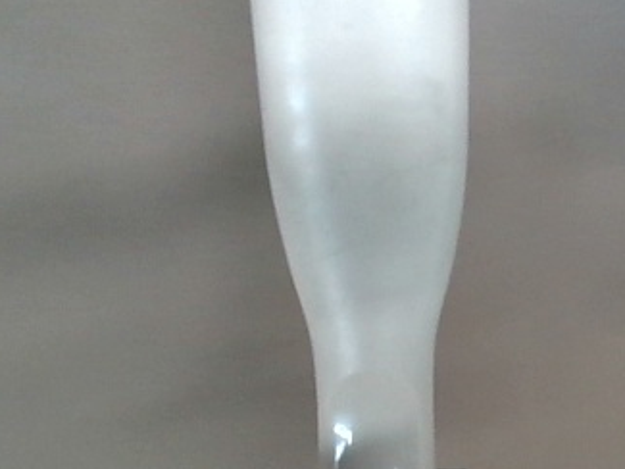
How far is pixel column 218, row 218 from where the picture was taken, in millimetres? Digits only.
281
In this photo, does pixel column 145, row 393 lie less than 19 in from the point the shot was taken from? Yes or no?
yes
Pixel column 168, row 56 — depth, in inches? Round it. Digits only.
10
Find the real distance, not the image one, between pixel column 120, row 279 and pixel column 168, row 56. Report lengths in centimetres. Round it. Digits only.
9
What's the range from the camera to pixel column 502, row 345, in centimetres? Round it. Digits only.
28
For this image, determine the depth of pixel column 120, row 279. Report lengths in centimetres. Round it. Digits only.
30
